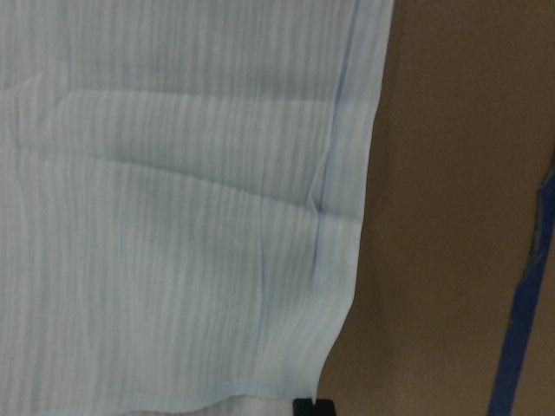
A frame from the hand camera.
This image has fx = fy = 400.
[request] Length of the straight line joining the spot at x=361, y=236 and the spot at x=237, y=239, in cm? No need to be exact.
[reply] About 5 centimetres apart.
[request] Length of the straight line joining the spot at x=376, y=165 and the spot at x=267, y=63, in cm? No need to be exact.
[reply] About 6 centimetres apart.
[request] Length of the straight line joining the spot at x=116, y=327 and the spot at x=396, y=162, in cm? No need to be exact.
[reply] About 14 centimetres apart.
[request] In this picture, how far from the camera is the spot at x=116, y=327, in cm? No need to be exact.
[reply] It's roughly 18 centimetres from the lens.
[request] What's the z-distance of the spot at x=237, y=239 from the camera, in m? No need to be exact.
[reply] Around 0.17 metres.
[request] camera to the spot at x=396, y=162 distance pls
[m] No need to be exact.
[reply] The depth is 0.16 metres.
